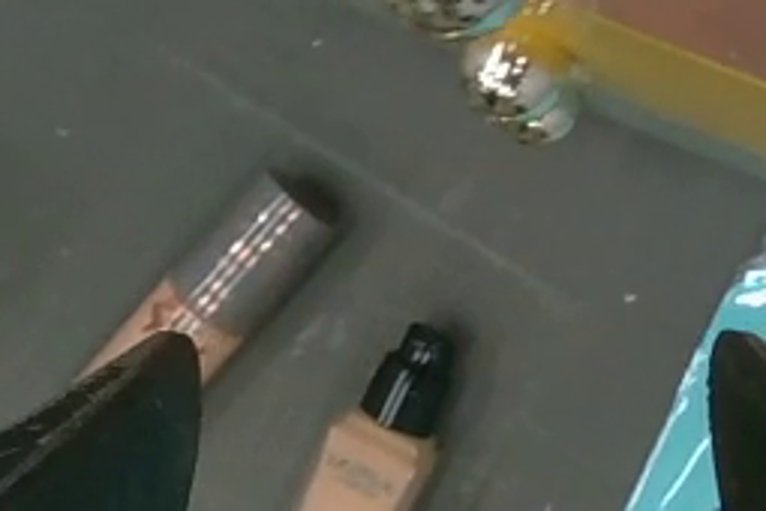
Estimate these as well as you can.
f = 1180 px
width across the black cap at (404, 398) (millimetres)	22
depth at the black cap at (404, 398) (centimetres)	35.1
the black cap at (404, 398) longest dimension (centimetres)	3.2
